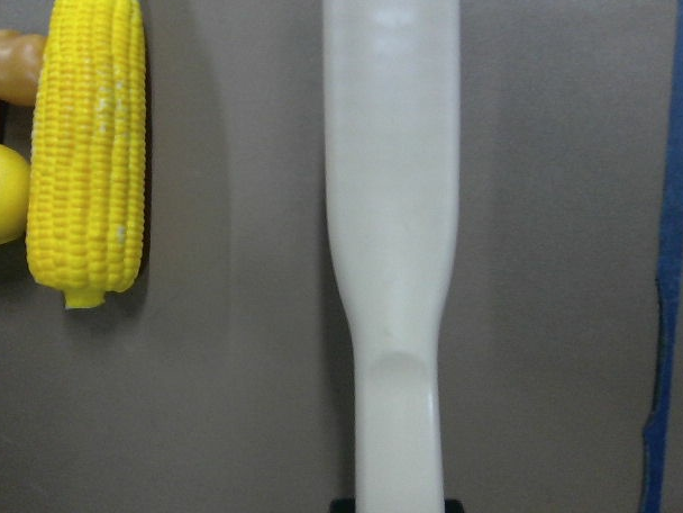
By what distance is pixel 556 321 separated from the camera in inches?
8.97

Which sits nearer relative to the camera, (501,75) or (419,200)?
(419,200)

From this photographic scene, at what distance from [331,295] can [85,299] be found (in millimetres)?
120

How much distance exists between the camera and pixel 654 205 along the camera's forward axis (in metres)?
0.22

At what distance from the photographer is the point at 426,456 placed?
5.41 inches

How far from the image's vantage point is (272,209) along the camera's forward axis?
262 millimetres

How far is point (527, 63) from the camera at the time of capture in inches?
9.17

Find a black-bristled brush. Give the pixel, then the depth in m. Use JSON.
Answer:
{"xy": [391, 206], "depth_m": 0.142}

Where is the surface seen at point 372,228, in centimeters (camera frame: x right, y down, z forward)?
(0.9, -0.8, 14.3)

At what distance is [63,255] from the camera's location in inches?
9.38

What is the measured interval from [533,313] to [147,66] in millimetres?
234

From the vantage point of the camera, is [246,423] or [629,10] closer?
[629,10]

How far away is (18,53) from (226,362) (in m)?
0.19

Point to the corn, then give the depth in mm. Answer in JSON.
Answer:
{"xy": [89, 151], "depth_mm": 238}

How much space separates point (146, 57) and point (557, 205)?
0.22 meters

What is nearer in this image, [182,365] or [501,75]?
[501,75]

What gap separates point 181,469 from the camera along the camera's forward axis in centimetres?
27.2

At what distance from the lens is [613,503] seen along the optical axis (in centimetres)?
22.1

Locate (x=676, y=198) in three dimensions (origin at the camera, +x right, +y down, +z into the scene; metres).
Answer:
(0.142, -0.025, 0.217)
